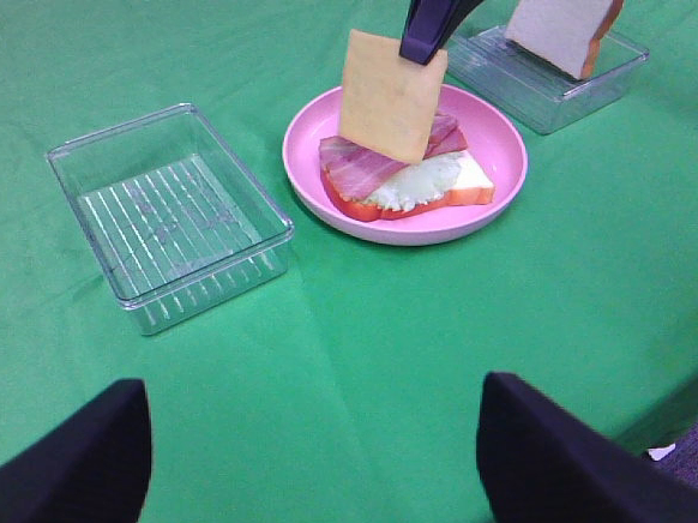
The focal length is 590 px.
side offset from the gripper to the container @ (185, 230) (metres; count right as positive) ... -0.10
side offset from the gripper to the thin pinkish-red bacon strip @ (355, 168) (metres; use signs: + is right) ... 0.04
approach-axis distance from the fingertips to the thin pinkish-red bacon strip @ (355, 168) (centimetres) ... 40
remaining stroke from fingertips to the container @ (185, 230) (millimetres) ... 374
